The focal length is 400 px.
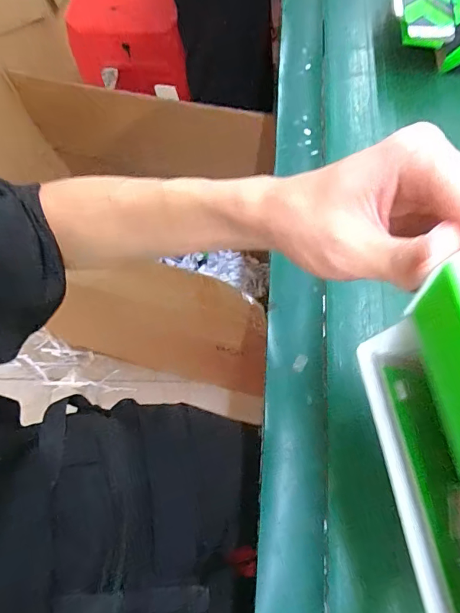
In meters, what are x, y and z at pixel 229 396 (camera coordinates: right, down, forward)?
(0.006, 0.251, 1.062)

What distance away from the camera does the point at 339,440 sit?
301mm

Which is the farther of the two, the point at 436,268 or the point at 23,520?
the point at 23,520

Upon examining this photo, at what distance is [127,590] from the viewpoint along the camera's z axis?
381mm

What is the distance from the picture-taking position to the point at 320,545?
27.4 cm

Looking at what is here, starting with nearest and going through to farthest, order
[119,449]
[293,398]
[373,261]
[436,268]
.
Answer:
[436,268] → [373,261] → [293,398] → [119,449]

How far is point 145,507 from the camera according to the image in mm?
441

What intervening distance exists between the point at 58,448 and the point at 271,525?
25.5cm

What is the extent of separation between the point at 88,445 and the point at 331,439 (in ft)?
0.919

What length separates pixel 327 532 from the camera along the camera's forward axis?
0.905 feet

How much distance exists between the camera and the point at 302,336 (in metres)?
0.348

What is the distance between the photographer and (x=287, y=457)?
0.303m

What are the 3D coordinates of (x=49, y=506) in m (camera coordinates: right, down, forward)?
(-0.170, 0.197, 0.391)

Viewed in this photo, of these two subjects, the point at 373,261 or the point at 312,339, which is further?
the point at 312,339

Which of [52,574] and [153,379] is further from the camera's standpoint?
[153,379]

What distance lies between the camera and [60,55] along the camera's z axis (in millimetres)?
1422

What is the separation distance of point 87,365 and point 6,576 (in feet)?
2.890

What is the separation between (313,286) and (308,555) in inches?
8.86

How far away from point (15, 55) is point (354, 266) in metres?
1.618

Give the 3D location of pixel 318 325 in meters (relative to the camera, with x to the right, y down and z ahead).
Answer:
(0.083, 0.019, 0.355)

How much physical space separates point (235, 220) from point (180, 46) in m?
1.086

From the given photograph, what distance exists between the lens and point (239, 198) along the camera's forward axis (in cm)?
21.8

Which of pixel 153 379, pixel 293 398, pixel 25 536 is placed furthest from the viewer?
pixel 153 379
